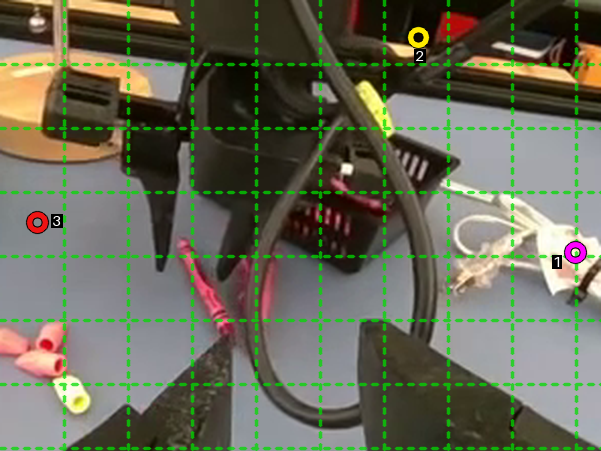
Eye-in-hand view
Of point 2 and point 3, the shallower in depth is point 3.
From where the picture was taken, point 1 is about 42 cm away.
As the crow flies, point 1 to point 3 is 33 cm.
